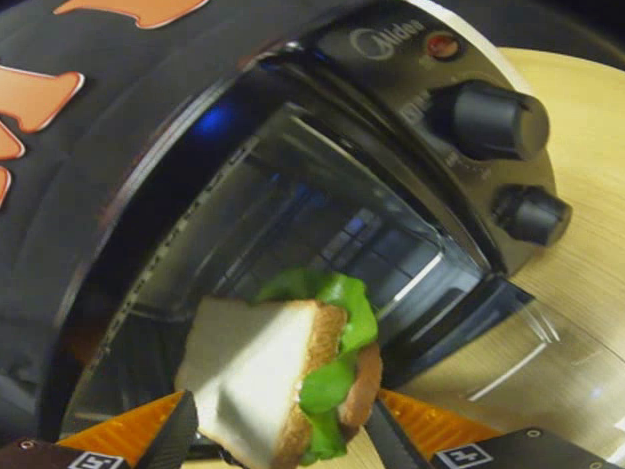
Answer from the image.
(1) What is the distance between the camera and the surface at (340, 415)?
Solution: 10.9 centimetres or so.
(2) What is the distance between the camera and the surface at (49, 455)?
Solution: 4.4 centimetres or so.
(3) What is the distance between the camera and the surface at (331, 411)?
Solution: 10.9 centimetres or so.
(4) What is the distance between the camera and the surface at (418, 440)?
Solution: 8.7 centimetres or so.
(5) What is the distance between the camera and the surface at (108, 445)?
Solution: 6.7 centimetres or so.
(6) The surface at (418, 440) to the surface at (340, 415), how far?
Solution: I'd say 3.9 centimetres.
(7) Measure the straight-line distance from the surface at (49, 455) to the surface at (331, 411).
Solution: My estimate is 10.5 centimetres.
